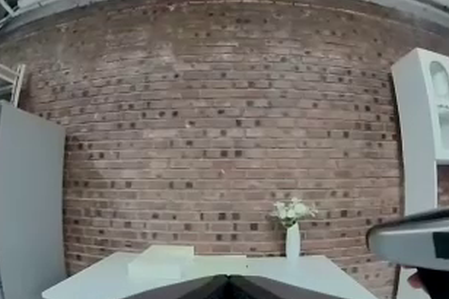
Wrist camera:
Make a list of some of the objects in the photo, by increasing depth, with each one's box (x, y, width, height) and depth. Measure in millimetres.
1. white box: [127, 245, 67, 36], 947 mm
2. white box: [187, 255, 62, 25], 1079 mm
3. white flower vase: [286, 223, 14, 37], 1134 mm

